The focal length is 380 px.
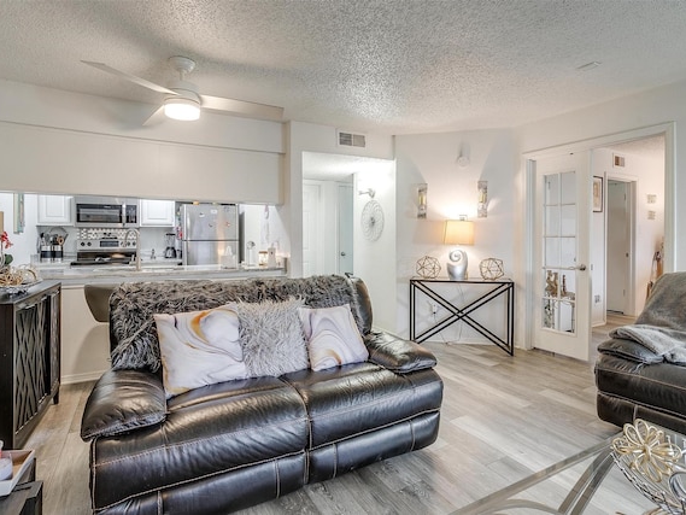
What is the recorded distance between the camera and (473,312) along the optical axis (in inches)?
178

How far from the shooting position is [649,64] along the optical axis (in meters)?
2.77

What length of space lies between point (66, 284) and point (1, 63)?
1.74 m

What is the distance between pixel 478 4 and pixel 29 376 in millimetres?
3447

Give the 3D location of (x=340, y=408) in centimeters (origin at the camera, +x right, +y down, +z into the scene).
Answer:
(-1, 74, 188)

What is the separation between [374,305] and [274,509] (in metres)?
3.71

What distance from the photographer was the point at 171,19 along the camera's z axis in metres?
2.28

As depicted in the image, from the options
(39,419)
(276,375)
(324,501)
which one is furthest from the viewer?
(39,419)

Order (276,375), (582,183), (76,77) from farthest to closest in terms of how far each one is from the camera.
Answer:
(582,183)
(76,77)
(276,375)

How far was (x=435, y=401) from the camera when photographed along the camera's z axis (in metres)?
2.16

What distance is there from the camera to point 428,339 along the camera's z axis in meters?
4.71

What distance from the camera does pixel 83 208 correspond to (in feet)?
16.1

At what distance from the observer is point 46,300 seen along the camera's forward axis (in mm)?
2751

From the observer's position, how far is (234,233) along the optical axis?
5.16 m

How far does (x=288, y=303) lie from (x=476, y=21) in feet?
6.68

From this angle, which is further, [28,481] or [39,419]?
[39,419]

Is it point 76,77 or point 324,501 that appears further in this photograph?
point 76,77

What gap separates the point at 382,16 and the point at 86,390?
3632 millimetres

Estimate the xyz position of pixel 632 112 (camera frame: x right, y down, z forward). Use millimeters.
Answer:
(2597, -1295, 3354)

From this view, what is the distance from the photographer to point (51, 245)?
496 cm

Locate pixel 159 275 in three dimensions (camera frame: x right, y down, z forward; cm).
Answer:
(-173, 17, 368)

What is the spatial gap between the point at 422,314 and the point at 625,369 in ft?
8.35
